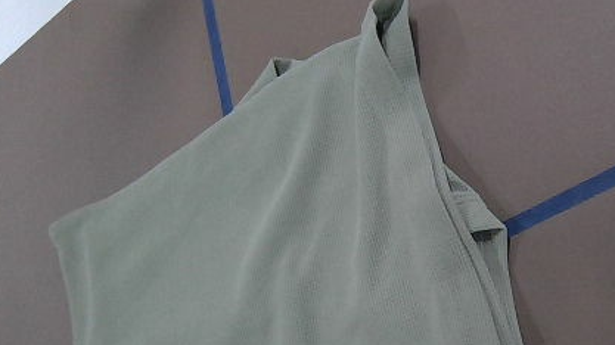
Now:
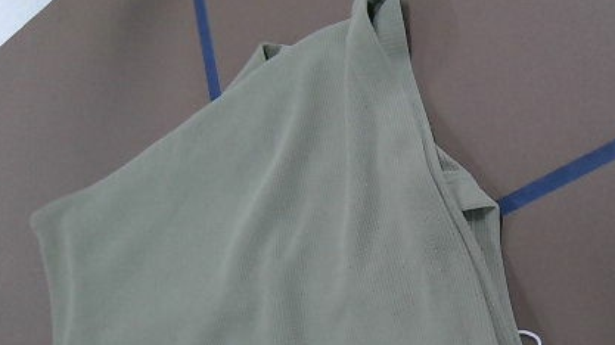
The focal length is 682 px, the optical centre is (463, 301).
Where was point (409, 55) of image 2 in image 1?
[418, 74]
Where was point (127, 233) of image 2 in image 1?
[144, 245]
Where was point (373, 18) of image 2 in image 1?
[382, 36]
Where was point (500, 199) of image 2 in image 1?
[508, 221]
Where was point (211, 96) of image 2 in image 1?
[223, 110]
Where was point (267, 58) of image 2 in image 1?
[278, 73]
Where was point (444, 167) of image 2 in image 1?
[453, 188]
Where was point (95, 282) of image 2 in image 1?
[113, 292]
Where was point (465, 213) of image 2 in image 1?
[473, 234]
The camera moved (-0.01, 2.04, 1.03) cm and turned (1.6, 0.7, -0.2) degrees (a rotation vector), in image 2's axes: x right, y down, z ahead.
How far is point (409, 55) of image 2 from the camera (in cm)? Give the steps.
Match in image 1: (418, 74)
Lens distortion: small
Corrected for the turn = (418, 74) rotated by (-1.6, -0.7, 0.2) degrees = (411, 95)
Parallax in y = 95 - 55 = 40 px
Pixels from centre = 95 - 301 = -206 px
Depth = (focal length · move down - pixels from centre · move ahead) / parallax = (682 · 2.04 - (-206) · 1.03) / 40 = (1391.28 - (-212.18)) / 40 = 1603.46 / 40 = 40.1 cm
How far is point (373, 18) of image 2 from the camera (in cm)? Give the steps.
Match in image 1: (382, 36)
Lens distortion: small
Corrected for the turn = (382, 36) rotated by (-1.6, -0.7, 0.2) degrees = (375, 57)
Parallax in y = 57 - 18 = 39 px
Pixels from centre = 57 - 301 = -244 px
Depth = (focal length · move down - pixels from centre · move ahead) / parallax = (682 · 2.04 - (-244) · 1.03) / 39 = (1391.28 - (-251.32)) / 39 = 1642.6 / 39 = 42.1 cm
